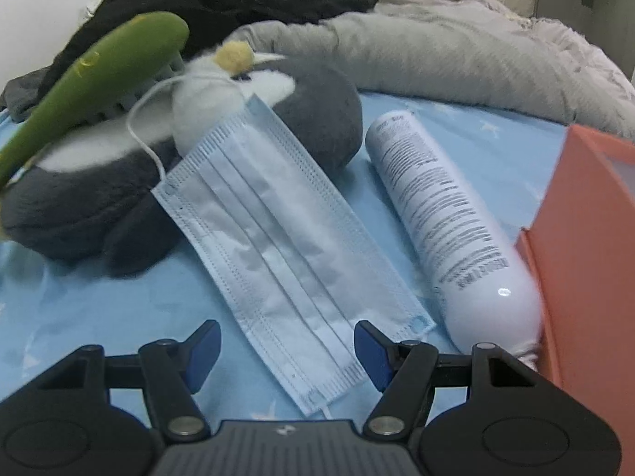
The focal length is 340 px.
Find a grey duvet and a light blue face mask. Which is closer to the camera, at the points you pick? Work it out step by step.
Grey duvet: pixel (442, 48), depth ≈ 34.7 cm
Light blue face mask: pixel (282, 255), depth ≈ 20.1 cm
Depths: 20.1 < 34.7
Closer: light blue face mask
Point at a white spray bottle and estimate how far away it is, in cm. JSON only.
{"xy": [442, 218], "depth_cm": 19.0}
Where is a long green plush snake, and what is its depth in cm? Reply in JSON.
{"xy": [51, 108], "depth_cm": 18.7}
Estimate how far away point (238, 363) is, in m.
0.183
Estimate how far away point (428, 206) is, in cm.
20.3
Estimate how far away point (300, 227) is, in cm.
19.5
